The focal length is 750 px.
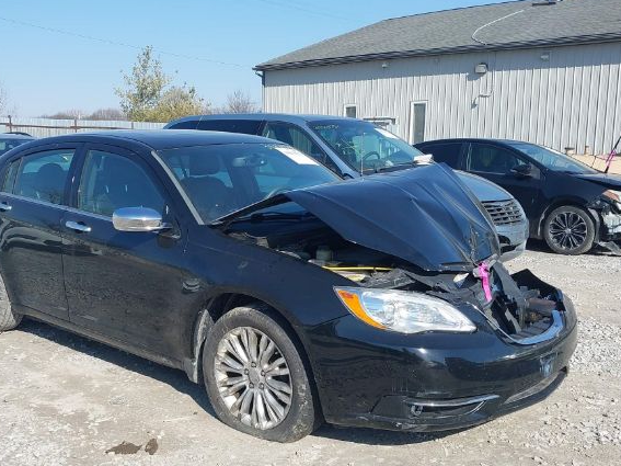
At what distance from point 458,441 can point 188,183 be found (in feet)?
7.37

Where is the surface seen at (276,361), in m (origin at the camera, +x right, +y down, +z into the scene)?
(-0.18, 0.69, 4.02)

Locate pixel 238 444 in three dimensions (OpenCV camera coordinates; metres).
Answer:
(-0.40, 1.17, 4.07)

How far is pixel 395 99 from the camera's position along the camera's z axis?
80.5 feet

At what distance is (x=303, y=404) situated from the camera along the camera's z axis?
3.91 metres

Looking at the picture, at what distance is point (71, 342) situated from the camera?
589 centimetres

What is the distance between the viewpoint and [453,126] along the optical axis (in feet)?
76.1

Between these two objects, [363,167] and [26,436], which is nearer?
[26,436]

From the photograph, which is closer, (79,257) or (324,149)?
(79,257)

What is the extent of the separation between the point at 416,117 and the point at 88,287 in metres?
20.3

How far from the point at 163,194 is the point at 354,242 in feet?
4.46

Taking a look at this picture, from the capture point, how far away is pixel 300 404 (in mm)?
3920

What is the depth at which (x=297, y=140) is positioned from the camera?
9026 mm

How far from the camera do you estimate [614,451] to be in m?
4.08

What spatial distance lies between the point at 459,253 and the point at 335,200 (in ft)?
2.47

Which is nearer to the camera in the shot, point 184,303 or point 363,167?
point 184,303

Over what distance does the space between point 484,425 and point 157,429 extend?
190 centimetres

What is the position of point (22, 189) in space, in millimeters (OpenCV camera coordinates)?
(-2248, -344, 5694)

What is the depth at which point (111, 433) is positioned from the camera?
4191mm

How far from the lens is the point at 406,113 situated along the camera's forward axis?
24319 millimetres

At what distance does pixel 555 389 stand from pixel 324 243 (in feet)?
5.66

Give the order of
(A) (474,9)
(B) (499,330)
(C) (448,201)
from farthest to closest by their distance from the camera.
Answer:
(A) (474,9), (C) (448,201), (B) (499,330)

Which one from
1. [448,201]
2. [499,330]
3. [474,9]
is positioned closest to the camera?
[499,330]
